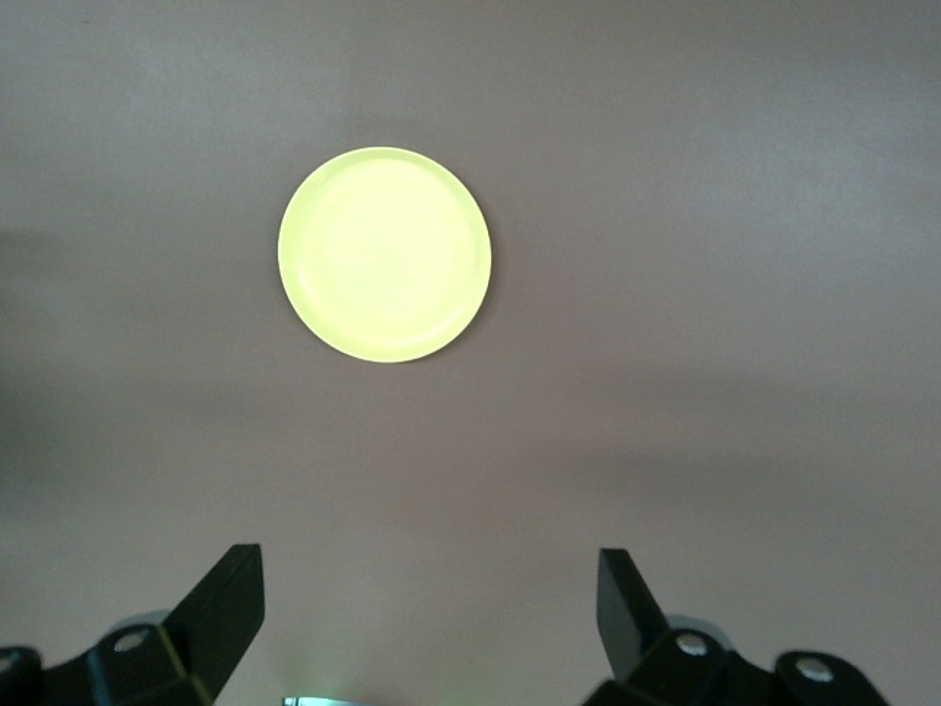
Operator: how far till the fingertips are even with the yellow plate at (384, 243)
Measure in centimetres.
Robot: 35.9 centimetres
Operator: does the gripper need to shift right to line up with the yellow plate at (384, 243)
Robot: no
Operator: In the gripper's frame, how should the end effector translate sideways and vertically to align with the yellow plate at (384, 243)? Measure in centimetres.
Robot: left 6.6 centimetres, up 11.9 centimetres
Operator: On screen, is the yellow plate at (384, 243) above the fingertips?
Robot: yes
